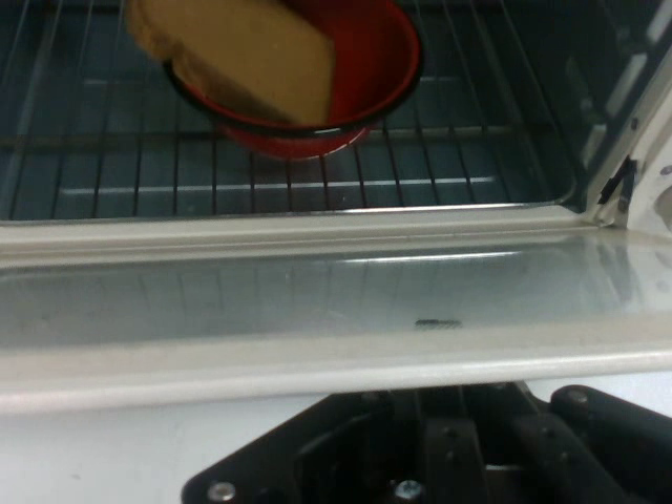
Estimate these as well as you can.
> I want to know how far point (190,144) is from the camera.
The camera is 439 mm from point (190,144).
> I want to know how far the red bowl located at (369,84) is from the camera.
The camera is 410 mm from the red bowl located at (369,84).
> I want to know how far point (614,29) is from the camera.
The camera is 361 mm from point (614,29).
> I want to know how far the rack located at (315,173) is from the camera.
The camera is 433 mm from the rack located at (315,173).
